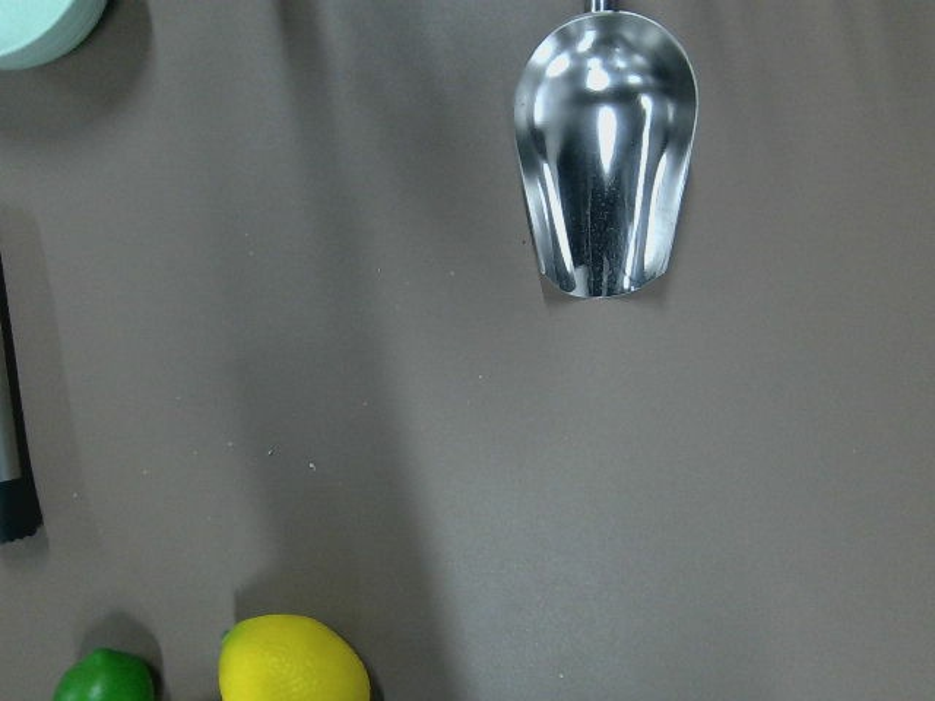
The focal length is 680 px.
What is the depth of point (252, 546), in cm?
40.6
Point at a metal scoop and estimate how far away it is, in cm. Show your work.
Pixel: (605, 108)
Endpoints: (517, 148), (690, 148)
Span in pixels = 690 - 517 = 173 px
True span ~ 9.2 cm
Distance from the camera = focal length * true span / span in pixels = 680 * 9.2 / 173 = 36.2 cm
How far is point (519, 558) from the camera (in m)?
0.399
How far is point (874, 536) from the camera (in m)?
0.389
